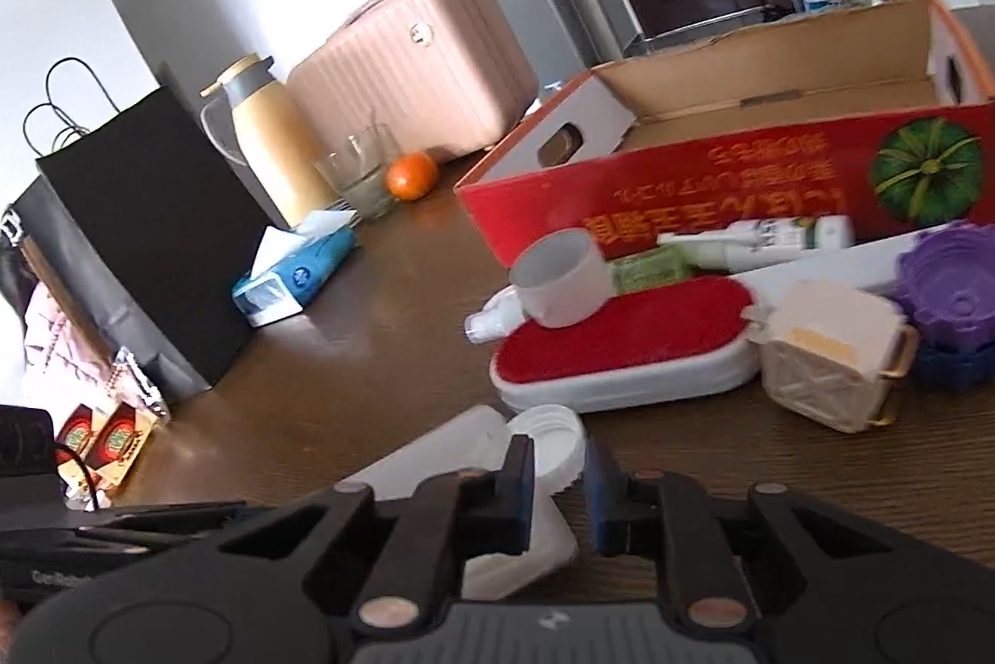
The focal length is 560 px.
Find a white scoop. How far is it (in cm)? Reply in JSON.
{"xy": [560, 276], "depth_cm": 24.8}
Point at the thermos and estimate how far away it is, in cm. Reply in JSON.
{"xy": [273, 141], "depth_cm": 76.9}
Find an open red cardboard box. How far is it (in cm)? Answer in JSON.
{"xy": [743, 178], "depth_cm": 26.2}
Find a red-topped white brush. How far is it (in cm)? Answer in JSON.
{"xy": [623, 349], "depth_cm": 23.6}
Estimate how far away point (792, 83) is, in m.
0.411
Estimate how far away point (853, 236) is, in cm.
25.3
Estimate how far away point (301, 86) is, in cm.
68.0
